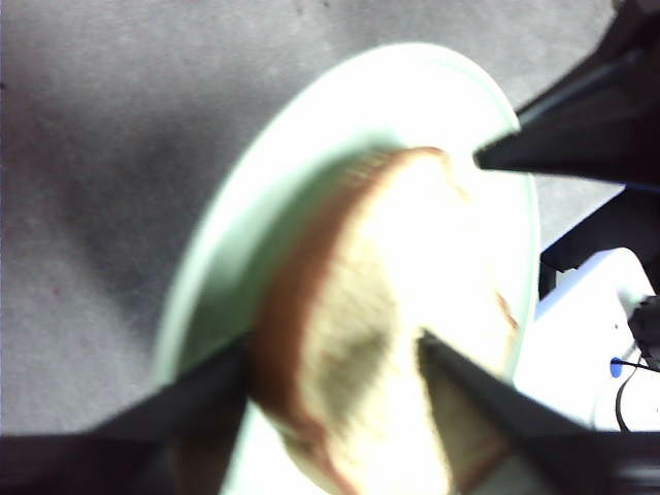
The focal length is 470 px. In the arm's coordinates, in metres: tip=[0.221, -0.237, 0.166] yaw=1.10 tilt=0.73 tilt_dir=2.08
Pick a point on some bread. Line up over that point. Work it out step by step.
Bread: pixel (413, 237)
Where the gripper would land: (337, 342)
Gap right in the image ≈ 0.015 m
Gap up in the image ≈ 0.028 m
Image right, in the arm's axes = (cos(yaw), sin(yaw)) = (cos(1.10), sin(1.10)) = (0.454, 0.891)
Image up, in the arm's axes = (-sin(yaw), cos(yaw)) = (-0.891, 0.454)
Move = gap right × image right + gap up × image up = 0.015 × (0.454, 0.891) + 0.028 × (-0.891, 0.454) = (-0.018, 0.026) m
Target = tip + move = (0.221, -0.237) + (-0.018, 0.026) = (0.203, -0.211) m
Length of the move = √((-0.018)² + 0.026²) = 0.032 m
Lined up before the move (within 0.02 m)? 0.032 ≥ 0.02, so no
